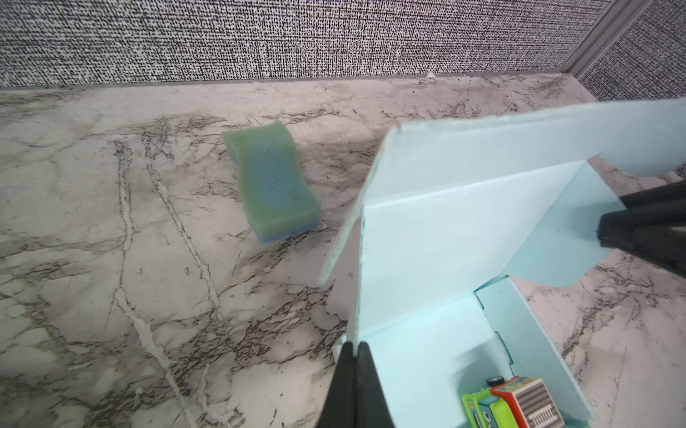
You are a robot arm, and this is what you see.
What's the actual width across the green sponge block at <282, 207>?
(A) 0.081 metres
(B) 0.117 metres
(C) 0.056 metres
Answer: C
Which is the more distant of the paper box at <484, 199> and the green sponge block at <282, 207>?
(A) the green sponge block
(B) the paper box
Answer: A
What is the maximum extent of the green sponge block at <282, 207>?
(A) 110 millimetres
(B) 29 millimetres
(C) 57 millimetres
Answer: A
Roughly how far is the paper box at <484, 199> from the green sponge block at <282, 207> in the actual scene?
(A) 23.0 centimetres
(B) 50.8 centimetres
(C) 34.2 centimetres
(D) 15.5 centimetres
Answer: D
